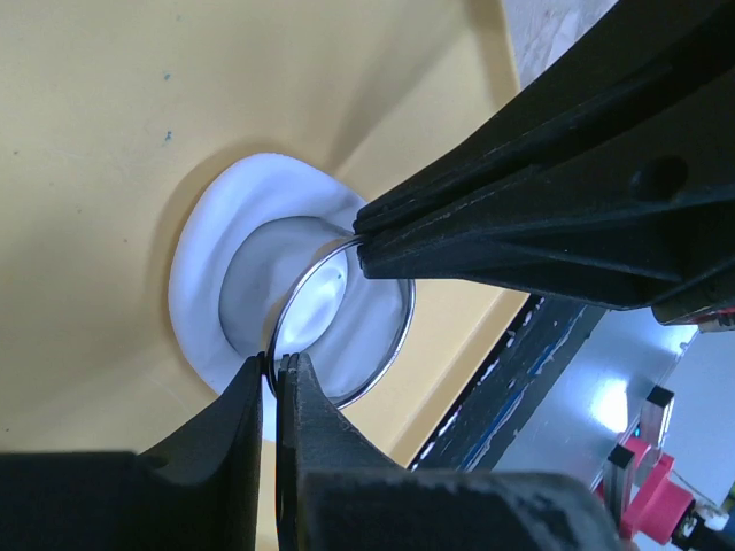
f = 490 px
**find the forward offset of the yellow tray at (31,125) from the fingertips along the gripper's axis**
about 0.015 meters

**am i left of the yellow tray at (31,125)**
no

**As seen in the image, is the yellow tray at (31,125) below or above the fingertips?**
above

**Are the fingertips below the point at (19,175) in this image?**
yes

